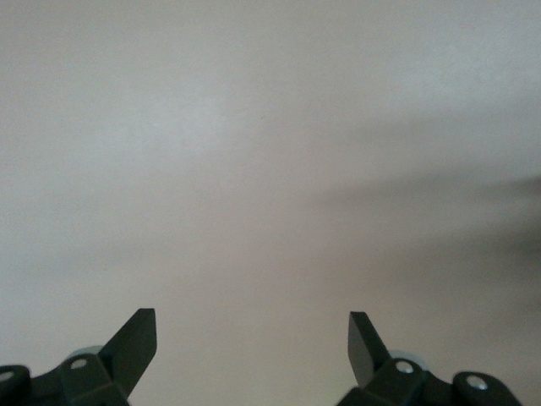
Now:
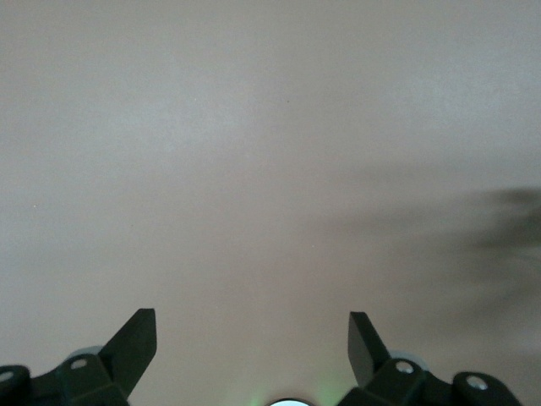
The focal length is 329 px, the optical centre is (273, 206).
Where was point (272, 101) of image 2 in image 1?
[243, 118]
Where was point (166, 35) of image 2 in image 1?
[112, 53]
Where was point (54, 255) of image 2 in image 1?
[23, 307]
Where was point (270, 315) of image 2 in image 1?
[266, 356]
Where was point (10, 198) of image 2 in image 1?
out of view
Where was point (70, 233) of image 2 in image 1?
[37, 284]
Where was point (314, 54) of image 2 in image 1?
[287, 59]
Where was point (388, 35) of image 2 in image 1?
[374, 26]
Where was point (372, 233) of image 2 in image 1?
[373, 259]
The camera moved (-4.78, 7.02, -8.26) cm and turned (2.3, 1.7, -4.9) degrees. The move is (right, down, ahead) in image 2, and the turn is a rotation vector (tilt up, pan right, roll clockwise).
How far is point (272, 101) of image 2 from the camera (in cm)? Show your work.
In image 1: (243, 118)
Lens distortion: small
Corrected for the turn = (243, 118) rotated by (-2.3, -1.7, 4.9) degrees = (241, 129)
Disparity in x = 241 − 272 = -31 px
Pixels from centre = 241 − 273 = -32 px
Depth = (focal length × move right − pixels from centre × move ahead) / disparity = (329 × (-4.78) − (-32) × (-8.26)) / (-31) = (-1572.62 − 264.32) / (-31) = -1836.94 / (-31) = 59.3 cm
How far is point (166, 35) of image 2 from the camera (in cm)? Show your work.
In image 1: (112, 53)
Lens distortion: small
Corrected for the turn = (112, 53) rotated by (-2.3, -1.7, 4.9) degrees = (116, 53)
Disparity in x = 116 − 166 = -50 px
Pixels from centre = 116 − 273 = -157 px
Depth = (focal length × move right − pixels from centre × move ahead) / disparity = (329 × (-4.78) − (-157) × (-8.26)) / (-50) = (-1572.62 − 1296.82) / (-50) = -2869.44 / (-50) = 57.4 cm
